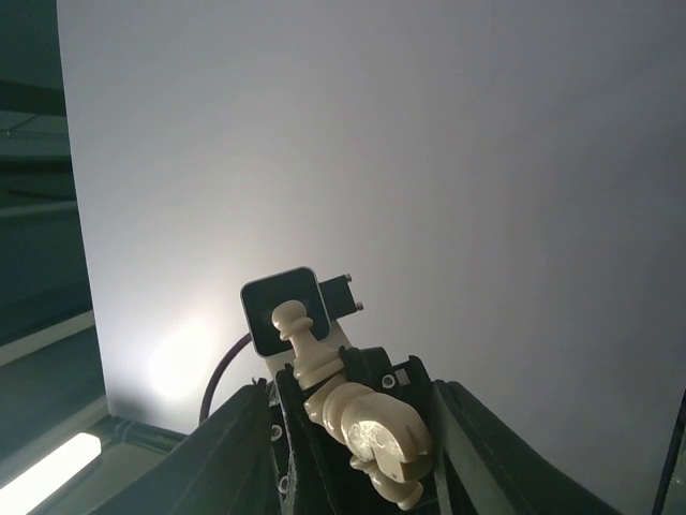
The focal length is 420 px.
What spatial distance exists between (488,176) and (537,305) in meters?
0.179

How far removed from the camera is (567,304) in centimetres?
53.0

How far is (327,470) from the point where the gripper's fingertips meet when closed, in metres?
0.056

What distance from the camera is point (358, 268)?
600 millimetres

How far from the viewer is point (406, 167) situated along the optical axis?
548mm

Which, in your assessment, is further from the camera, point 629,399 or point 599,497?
point 599,497

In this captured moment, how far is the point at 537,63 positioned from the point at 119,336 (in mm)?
791

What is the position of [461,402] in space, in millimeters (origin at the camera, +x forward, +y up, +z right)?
(77, -26, 23)

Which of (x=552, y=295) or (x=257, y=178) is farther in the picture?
(x=257, y=178)

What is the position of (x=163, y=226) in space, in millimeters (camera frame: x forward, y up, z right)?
(682, 52, -286)

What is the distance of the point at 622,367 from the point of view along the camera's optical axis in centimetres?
52.8

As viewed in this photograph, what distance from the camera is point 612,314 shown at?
517 mm

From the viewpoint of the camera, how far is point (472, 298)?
564 millimetres

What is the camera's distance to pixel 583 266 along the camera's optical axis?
51.3 centimetres

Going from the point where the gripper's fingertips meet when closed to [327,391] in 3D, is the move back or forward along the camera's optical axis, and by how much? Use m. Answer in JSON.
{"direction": "forward", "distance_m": 0.027}

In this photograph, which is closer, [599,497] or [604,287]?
[604,287]

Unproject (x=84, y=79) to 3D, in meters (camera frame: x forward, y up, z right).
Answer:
(0.661, 0.285, -0.406)

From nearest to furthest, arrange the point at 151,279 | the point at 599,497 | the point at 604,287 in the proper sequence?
the point at 604,287
the point at 599,497
the point at 151,279

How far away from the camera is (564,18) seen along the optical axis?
45.9 cm

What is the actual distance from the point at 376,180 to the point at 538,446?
43.7 cm

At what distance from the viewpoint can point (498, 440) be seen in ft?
0.209

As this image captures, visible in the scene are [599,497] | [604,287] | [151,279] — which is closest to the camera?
[604,287]

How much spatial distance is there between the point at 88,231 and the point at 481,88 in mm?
674

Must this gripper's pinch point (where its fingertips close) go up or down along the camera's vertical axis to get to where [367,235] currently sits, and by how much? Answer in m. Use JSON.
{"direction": "up", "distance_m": 0.065}

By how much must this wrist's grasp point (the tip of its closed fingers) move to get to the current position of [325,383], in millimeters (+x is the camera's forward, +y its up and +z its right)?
(29, -4, -7)

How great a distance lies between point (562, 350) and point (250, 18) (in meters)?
0.605

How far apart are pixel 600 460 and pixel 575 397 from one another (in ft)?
0.328
